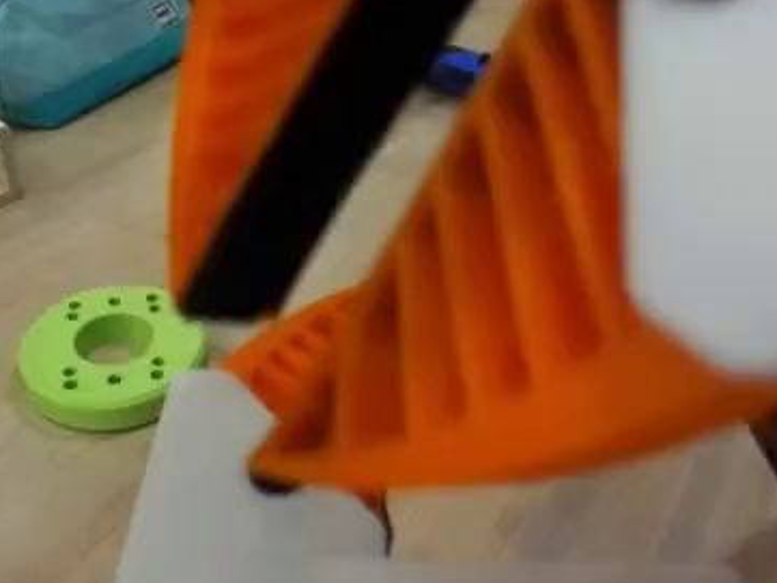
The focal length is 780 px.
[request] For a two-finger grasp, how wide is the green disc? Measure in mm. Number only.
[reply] 86
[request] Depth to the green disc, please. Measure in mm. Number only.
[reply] 401
